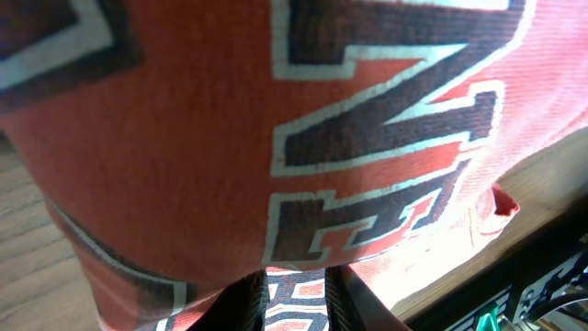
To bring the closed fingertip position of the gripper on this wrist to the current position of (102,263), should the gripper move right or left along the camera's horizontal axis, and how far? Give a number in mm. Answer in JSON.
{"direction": "left", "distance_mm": 46}

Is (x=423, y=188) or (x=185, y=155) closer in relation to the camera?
(x=185, y=155)

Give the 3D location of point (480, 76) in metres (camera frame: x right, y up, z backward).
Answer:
(0.044, 0.021, -0.071)

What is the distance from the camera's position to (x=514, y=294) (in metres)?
0.270

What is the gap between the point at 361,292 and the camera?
6.8 cm

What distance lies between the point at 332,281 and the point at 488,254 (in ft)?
0.810

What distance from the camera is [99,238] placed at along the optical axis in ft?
0.215

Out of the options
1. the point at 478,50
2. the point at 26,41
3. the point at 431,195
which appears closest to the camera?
the point at 26,41

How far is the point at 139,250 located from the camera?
67 millimetres

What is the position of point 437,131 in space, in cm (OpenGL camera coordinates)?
(3.5, 0.8, -7.3)

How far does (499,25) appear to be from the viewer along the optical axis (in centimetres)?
6.6

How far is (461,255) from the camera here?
188 mm

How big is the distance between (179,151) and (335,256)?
51 mm

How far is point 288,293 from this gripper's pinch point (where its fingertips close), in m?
0.043

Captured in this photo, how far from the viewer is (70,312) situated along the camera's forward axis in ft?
0.395

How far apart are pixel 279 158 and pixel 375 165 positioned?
0.024m

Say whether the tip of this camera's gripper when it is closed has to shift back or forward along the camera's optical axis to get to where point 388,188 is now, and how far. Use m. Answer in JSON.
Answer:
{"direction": "back", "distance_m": 0.019}

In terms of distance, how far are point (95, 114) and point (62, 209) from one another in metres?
0.027

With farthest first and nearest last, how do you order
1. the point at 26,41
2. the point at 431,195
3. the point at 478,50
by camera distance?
the point at 431,195, the point at 478,50, the point at 26,41

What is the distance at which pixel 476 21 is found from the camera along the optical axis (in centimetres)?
6.2

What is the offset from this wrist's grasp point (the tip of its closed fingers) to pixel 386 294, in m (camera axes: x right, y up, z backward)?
(0.055, -0.043, -0.083)

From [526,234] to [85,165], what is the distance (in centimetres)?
34.6

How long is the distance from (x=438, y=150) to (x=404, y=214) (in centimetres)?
2.1

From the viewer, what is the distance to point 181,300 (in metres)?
0.079

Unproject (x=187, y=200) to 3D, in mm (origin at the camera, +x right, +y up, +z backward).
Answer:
(-22, -7, -61)

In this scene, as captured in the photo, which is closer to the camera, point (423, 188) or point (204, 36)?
point (204, 36)
